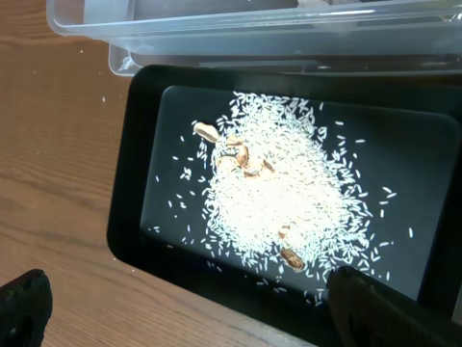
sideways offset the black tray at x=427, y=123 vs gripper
Right: 17.0 cm

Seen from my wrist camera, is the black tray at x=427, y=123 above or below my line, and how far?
Up: 0.8 cm

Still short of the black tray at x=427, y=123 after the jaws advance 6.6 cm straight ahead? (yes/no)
Yes

